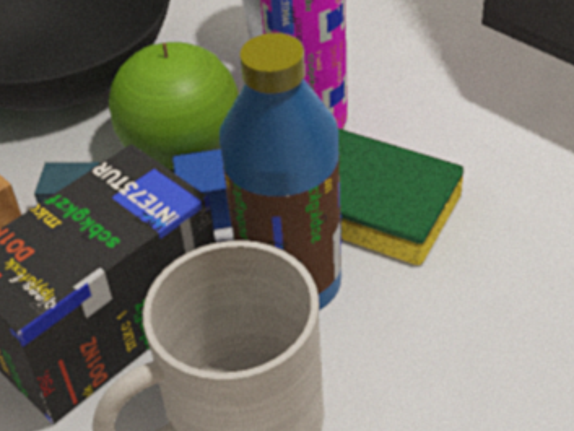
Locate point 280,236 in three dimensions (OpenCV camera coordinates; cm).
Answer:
(-0.3, 1.1, 50.0)

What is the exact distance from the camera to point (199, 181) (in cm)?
58.1

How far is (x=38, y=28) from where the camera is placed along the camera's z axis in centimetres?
75.1

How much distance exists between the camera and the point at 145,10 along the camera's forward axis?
722 millimetres

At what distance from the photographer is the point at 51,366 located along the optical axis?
19.05 inches

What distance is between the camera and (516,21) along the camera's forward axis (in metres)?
0.587

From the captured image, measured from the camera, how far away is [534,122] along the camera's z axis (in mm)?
653

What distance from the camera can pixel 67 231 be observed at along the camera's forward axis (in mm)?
498

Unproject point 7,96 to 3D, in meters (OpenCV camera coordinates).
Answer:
(-0.181, -0.077, 0.631)

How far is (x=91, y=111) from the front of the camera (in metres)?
0.688

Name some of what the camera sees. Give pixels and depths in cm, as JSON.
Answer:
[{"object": "sponge", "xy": [394, 195], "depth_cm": 57.6}, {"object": "box", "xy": [78, 277], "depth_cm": 47.6}]
